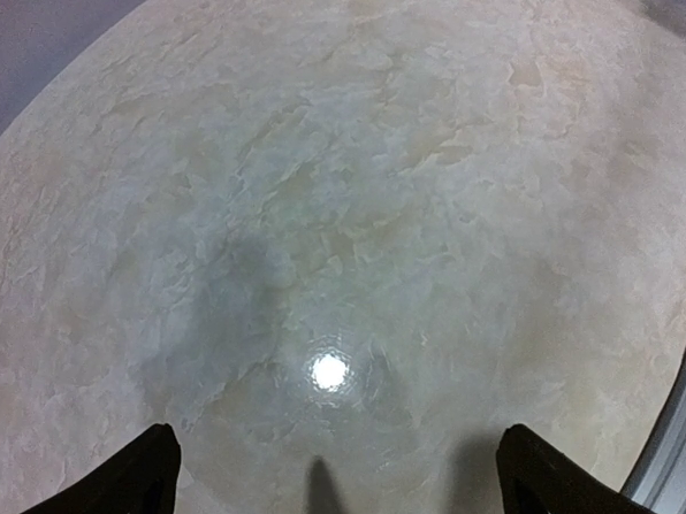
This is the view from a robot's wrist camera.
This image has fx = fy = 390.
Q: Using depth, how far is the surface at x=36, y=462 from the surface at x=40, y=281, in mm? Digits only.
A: 147
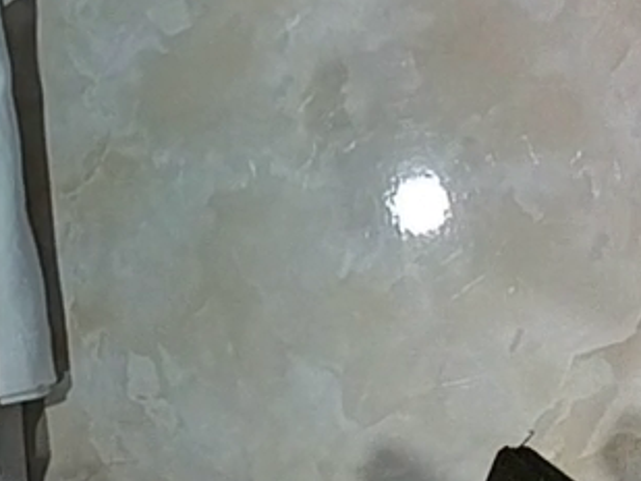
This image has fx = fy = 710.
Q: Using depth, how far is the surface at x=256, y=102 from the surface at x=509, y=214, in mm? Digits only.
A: 90
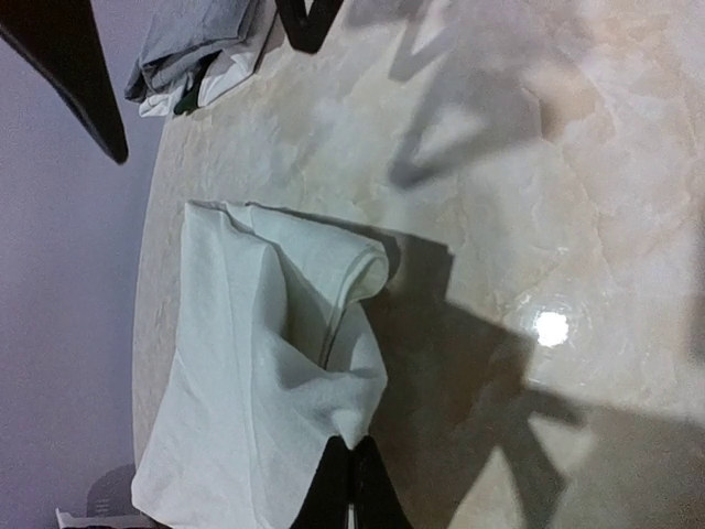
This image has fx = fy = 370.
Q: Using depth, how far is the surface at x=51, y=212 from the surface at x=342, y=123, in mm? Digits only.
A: 445
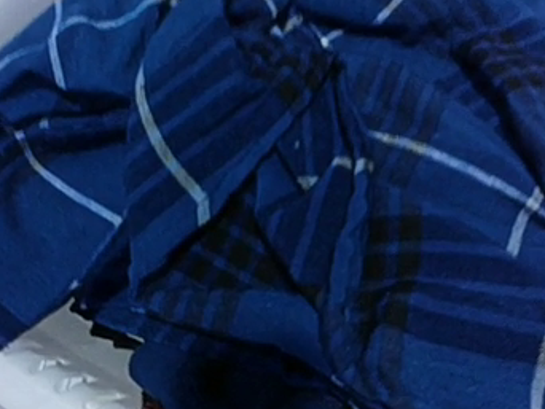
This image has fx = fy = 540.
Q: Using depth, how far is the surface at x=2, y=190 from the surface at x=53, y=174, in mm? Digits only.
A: 18
